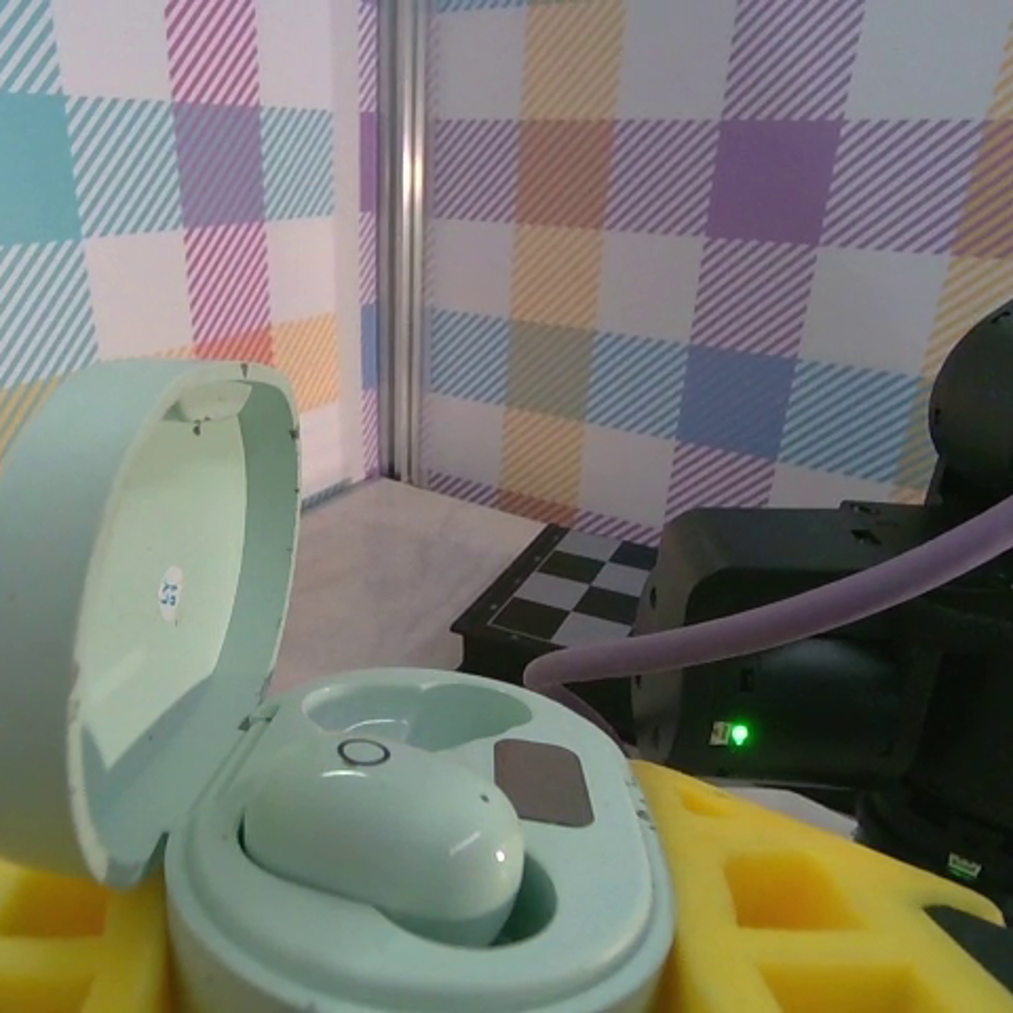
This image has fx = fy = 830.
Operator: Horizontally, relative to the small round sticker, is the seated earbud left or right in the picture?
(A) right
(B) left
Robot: A
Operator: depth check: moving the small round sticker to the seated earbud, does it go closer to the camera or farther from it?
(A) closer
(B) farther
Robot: A
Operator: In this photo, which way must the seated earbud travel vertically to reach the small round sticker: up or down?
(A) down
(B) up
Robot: B
